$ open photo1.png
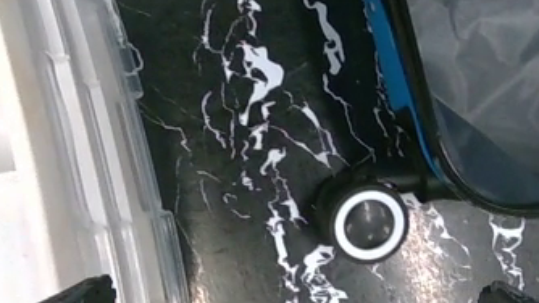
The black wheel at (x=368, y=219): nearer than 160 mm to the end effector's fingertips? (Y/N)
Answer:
N
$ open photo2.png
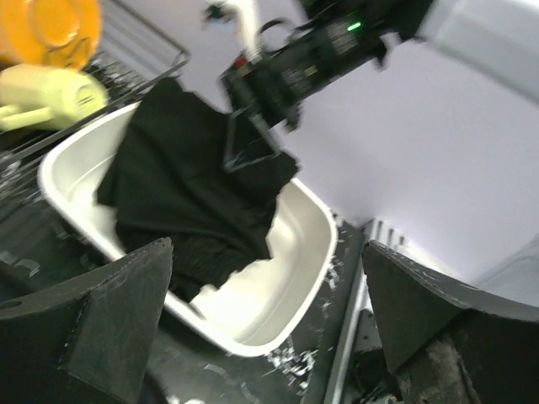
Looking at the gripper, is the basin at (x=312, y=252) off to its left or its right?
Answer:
right
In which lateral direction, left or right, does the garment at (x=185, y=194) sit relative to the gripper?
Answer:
left
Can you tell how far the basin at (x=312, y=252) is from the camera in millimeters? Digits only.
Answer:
516
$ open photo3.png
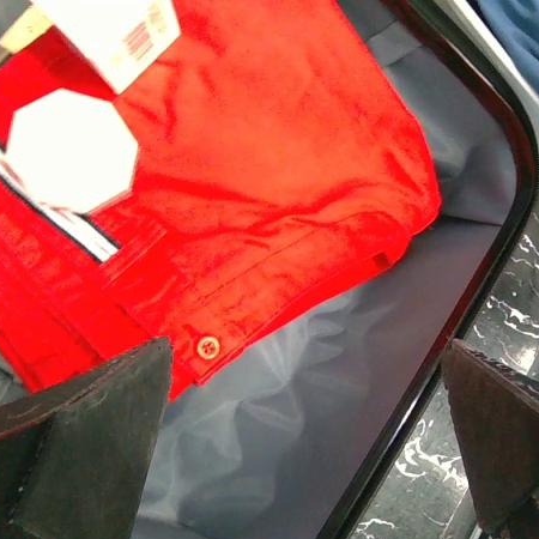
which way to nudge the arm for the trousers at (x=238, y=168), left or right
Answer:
left
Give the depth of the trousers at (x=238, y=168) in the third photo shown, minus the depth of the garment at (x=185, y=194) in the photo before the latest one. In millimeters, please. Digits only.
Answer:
-132
